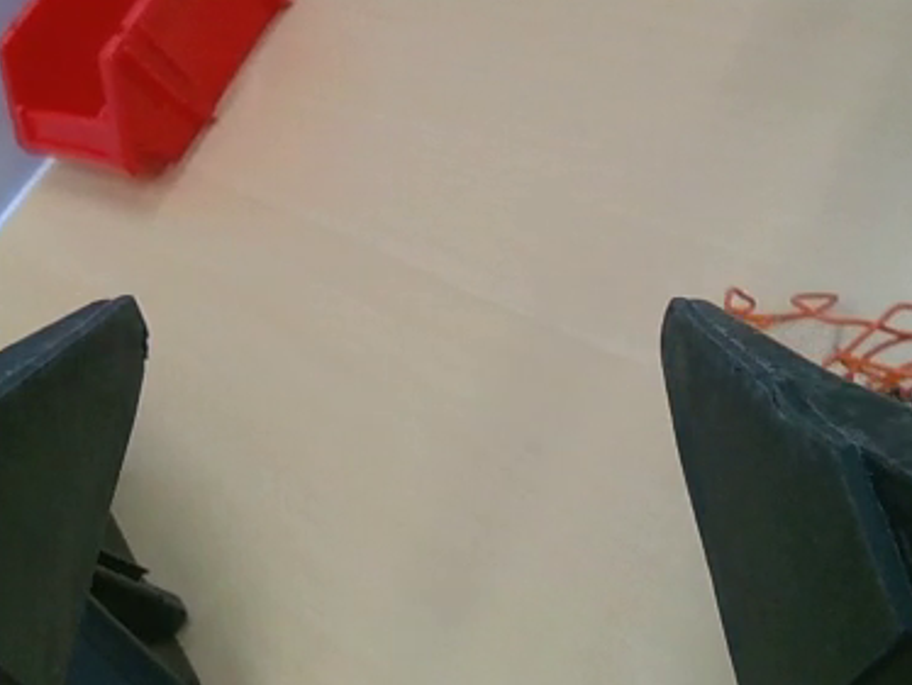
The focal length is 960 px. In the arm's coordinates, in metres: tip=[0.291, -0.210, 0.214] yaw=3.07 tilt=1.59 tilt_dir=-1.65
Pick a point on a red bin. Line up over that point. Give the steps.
Red bin: pixel (120, 62)
Going straight down, the gripper lands at: (734, 642)
Error right in the image ~ -0.237 m
Error up in the image ~ 0.296 m
Image right, in the arm's axes = (cos(yaw), sin(yaw)) = (cos(3.07), sin(3.07)) = (-0.997, 0.072)
Image up, in the arm's axes = (-sin(yaw), cos(yaw)) = (-0.072, -0.997)
Move = error right * image right + error up * image up = -0.237 * (-0.997, 0.072) + 0.296 * (-0.072, -0.997) = (0.215, -0.312) m
Goal = tip + move = (0.291, -0.210) + (0.215, -0.312) = (0.506, -0.522) m
Distance to move = sqrt(0.215**2 + (-0.312)**2) = 0.379 m
Lined up already (within 0.02 m)? 0.379 >= 0.02, so no
